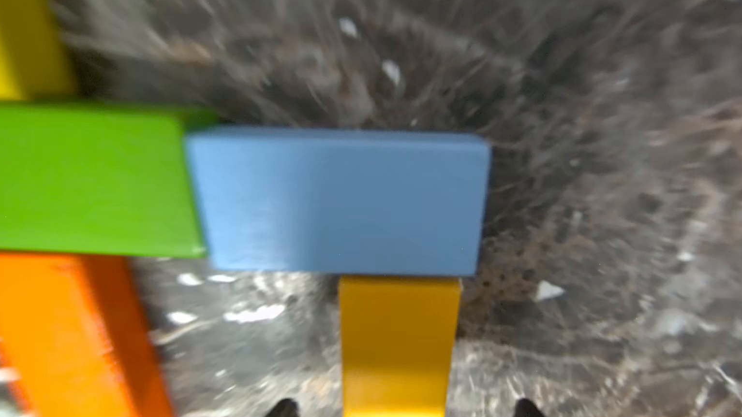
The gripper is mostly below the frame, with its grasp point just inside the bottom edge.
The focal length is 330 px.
### What's the left-right, up-down, front-back correction to get the jaws on the pale yellow block located at (398, 312)?
(A) left 0.2cm, down 3.4cm and forward 0.0cm
(B) left 0.2cm, up 3.4cm and forward 0.0cm
B

### Tell the distance of the fingers tips to the orange-yellow block located at (56, 310).
(A) 9.2cm
(B) 4.2cm
(C) 43.5cm
(D) 20.0cm
A

### sideways offset the blue block located at (330, 201) vs gripper
Left 1.6cm

### Work out how far the blue block located at (330, 201) is from the camera's viewpoint.
(A) 6.9cm
(B) 4.8cm
A

### Looking through the gripper camera, what's the vertical distance between the gripper's aim line and the blue block located at (330, 201)?
(A) down 6.1cm
(B) up 6.1cm
B

